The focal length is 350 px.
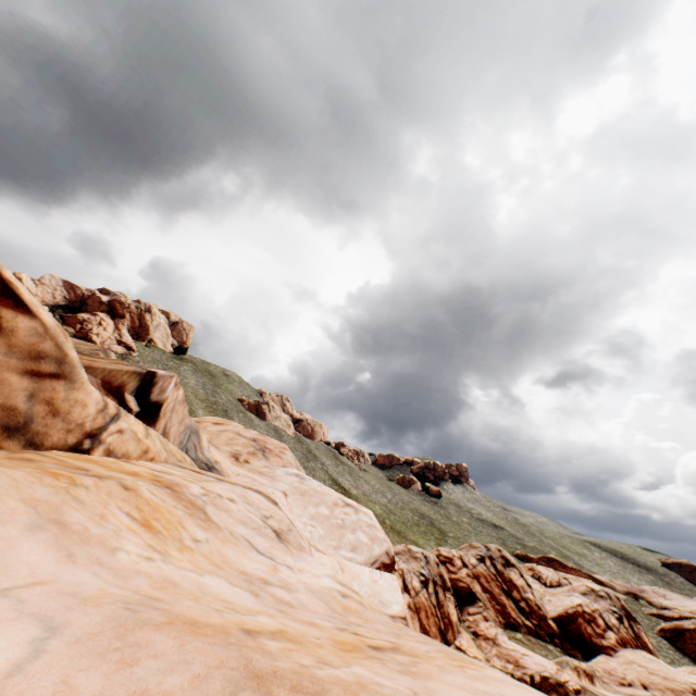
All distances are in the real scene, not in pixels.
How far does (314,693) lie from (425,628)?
4122cm

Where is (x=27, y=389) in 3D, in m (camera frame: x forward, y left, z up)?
(6.20, 5.71, -0.75)

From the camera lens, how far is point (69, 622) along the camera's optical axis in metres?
2.57

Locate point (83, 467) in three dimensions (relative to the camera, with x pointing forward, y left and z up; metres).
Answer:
(5.88, 4.47, -2.01)

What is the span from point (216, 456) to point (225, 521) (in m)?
13.6

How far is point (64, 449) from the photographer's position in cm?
666

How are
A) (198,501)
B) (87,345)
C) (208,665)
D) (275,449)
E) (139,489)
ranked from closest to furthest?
(208,665), (139,489), (198,501), (87,345), (275,449)

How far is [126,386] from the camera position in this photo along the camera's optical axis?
11023 mm

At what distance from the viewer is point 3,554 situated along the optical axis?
3285 mm

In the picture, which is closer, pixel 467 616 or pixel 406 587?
pixel 406 587

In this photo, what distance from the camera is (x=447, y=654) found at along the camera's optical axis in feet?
13.7

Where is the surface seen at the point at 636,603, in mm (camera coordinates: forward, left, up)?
(62188, -51596, -45572)

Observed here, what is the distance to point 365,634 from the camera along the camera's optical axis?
4.37 meters

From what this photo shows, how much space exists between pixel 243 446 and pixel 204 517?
18908 millimetres

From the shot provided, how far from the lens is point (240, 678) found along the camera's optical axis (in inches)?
94.7

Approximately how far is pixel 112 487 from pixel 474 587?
52.2m

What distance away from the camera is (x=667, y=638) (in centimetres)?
5181

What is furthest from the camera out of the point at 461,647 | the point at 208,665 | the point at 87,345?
the point at 461,647

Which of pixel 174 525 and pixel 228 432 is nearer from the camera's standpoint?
pixel 174 525

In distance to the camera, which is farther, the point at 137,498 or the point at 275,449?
the point at 275,449

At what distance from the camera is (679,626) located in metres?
51.4

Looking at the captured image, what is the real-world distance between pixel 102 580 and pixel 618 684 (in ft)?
182

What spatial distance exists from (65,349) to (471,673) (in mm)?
8326
